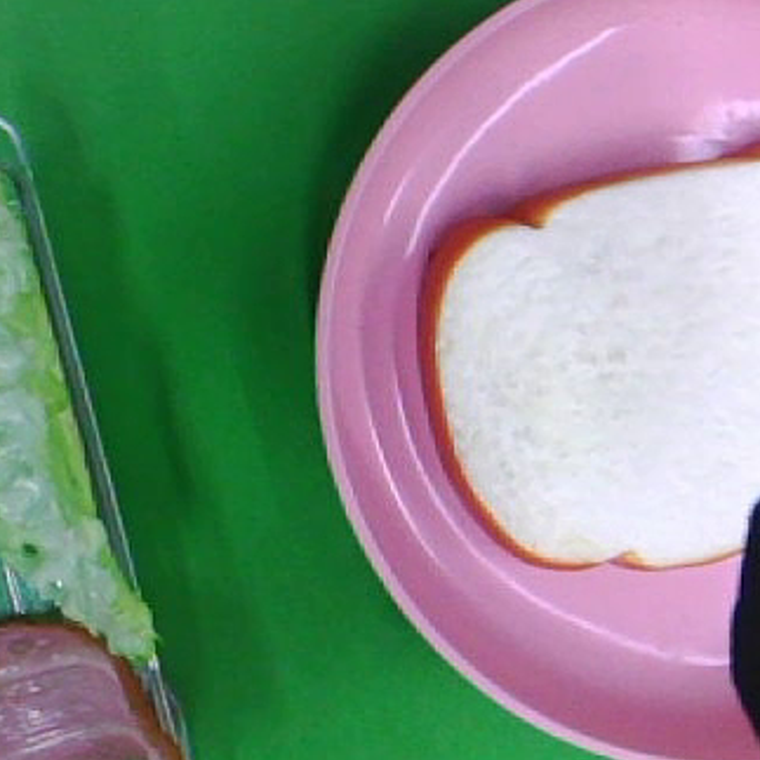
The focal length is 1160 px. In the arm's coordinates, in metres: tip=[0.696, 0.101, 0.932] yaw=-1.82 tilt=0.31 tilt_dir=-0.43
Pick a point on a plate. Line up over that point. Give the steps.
Plate: at (674, 55)
Where the gripper would land: (228, 353)
Gap right in the image ~ 0.119 m
Gap up in the image ~ 0.084 m
Image right, in the arm's axes = (cos(yaw), sin(yaw)) = (cos(-1.82), sin(-1.82)) = (-0.247, -0.969)
Image up, in the arm's axes = (-sin(yaw), cos(yaw)) = (0.969, -0.247)
Move = gap right * image right + gap up * image up = 0.119 * (-0.247, -0.969) + 0.084 * (0.969, -0.247) = (0.052, -0.136) m
Goal = tip + move = (0.696, 0.101) + (0.052, -0.136) = (0.748, -0.035) m
Distance to move = sqrt(0.052**2 + (-0.136)**2) = 0.146 m
Lined up before moving (within 0.02 m)? 0.146 >= 0.02, so no
